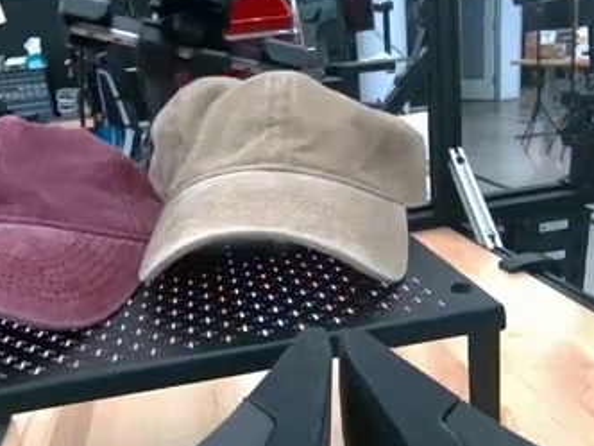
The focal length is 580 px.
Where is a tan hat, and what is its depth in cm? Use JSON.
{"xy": [288, 165], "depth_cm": 31.0}
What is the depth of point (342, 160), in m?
0.321
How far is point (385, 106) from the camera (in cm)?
75.6
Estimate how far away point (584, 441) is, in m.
0.366
